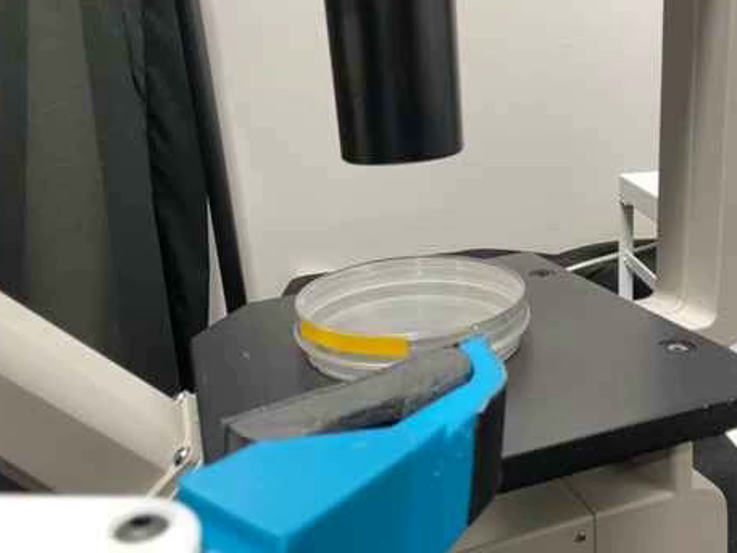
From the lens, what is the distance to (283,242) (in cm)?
105.2

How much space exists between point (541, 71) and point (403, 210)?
0.873ft

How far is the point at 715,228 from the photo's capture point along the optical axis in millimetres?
299

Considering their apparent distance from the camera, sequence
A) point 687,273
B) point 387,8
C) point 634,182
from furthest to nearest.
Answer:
point 634,182 > point 687,273 > point 387,8

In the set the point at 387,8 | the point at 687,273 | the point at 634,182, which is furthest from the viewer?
the point at 634,182

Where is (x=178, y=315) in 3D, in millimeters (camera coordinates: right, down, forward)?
(-264, 54, 1019)

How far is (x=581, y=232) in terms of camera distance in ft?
3.401

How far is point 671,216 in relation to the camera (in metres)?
0.323

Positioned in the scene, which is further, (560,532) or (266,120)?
(266,120)

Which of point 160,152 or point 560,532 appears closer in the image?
point 560,532

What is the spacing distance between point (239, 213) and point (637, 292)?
1.796 ft

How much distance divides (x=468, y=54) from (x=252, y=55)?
0.952 feet

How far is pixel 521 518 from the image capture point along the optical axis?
26.8cm

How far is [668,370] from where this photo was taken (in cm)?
24.8

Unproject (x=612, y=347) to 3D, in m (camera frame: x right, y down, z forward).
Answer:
(0.091, 0.027, 0.270)

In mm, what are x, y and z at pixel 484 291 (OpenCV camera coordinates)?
(45, 6, 281)

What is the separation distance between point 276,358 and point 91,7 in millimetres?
738

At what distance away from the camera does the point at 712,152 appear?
11.46 inches

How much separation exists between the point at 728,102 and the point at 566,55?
2.427 ft

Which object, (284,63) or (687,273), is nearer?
(687,273)

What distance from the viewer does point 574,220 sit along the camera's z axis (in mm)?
1032

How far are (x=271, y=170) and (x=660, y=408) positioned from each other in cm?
84.9

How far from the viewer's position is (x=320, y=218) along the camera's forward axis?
104.4cm
